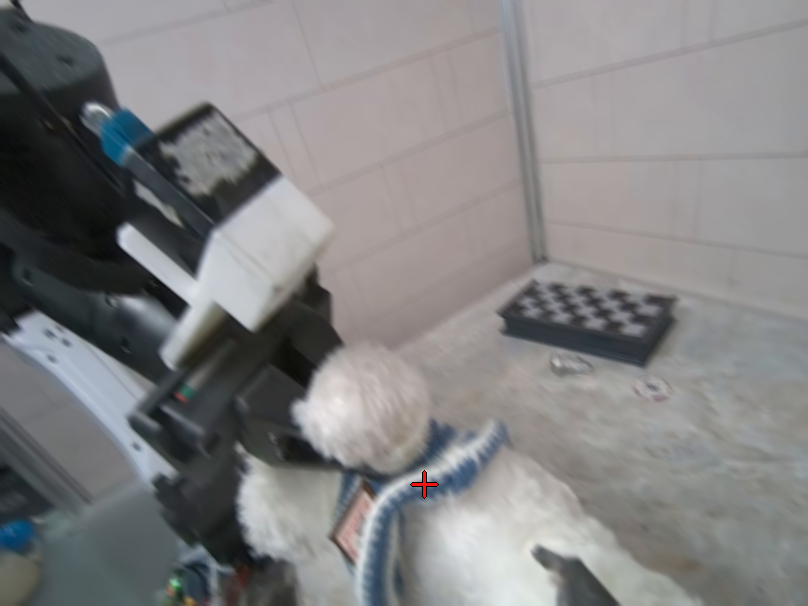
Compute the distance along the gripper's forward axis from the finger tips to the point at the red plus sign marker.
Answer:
4.6 centimeters in the pointing direction.
